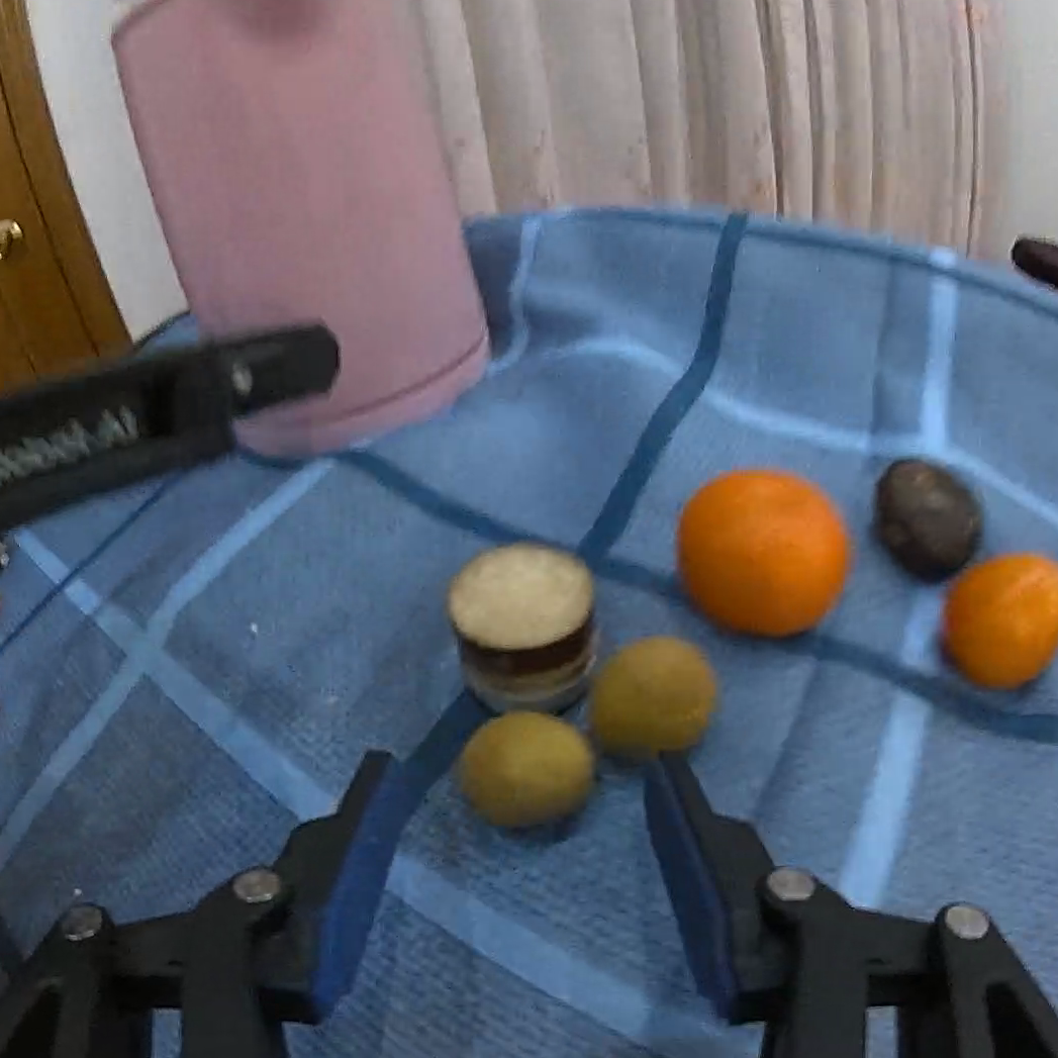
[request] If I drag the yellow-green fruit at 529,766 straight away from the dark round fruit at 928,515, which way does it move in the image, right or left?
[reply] left
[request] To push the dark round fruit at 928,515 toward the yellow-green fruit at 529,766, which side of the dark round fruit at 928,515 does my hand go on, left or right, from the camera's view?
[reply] right
